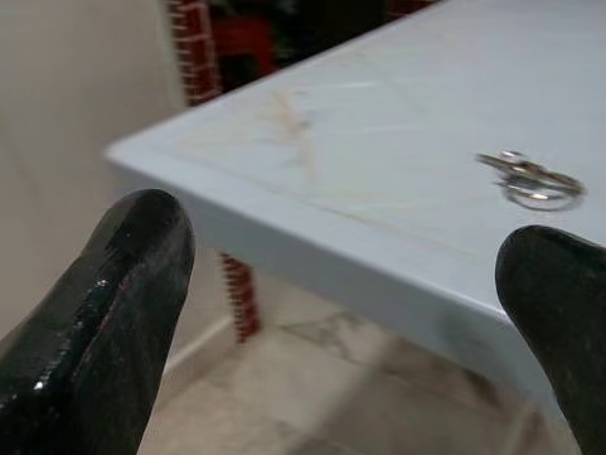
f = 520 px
deeper object, the point at (543, 251) vs the keys at (528, 178): keys at (528, 178)
deeper object, the point at (592, 293) vs the point at (363, 185): point at (363, 185)
deeper object, the point at (262, 101) vs the point at (236, 424): point at (236, 424)
deeper object, the point at (224, 424) vs the point at (546, 168): point at (224, 424)
3D distance between the point at (236, 424) and the keys at (528, 178) (centimeters): 84.2
the point at (592, 293) distance from the point at (363, 185) (centimeters): 25.3
